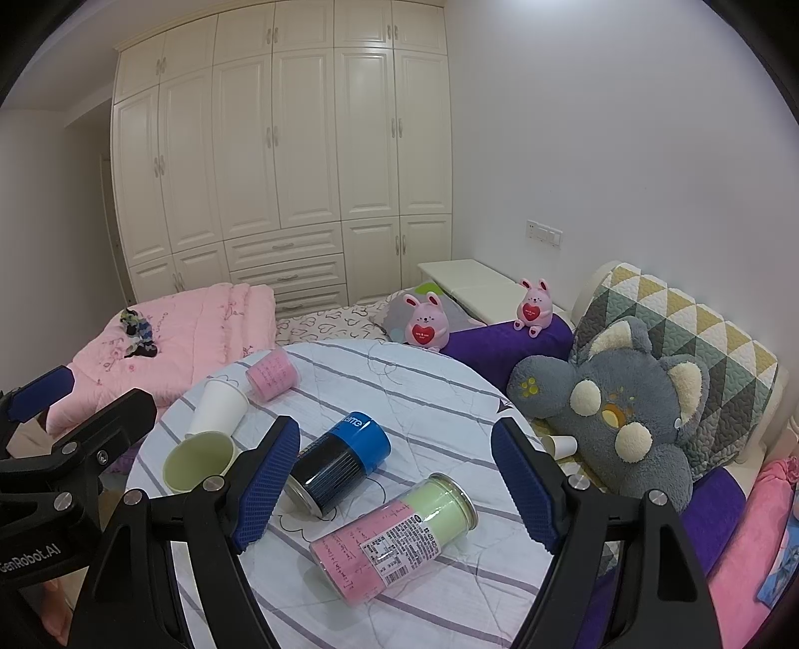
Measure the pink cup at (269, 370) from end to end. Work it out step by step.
Physical size: about 5.7 cm
Endpoints: (262, 358), (282, 392)
Size in pixels = sqrt((282 - 262)^2 + (392 - 358)^2) = 39 px
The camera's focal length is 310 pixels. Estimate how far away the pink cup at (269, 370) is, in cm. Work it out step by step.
Depth = focal length * physical size / size in pixels = 310 * 5.7 / 39 = 45.3 cm
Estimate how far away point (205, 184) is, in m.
1.471
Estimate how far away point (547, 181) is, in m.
1.118
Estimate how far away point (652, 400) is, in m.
0.502
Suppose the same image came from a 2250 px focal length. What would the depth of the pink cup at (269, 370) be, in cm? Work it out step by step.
Depth = focal length * physical size / size in pixels = 2250 * 5.7 / 39 = 328.8 cm
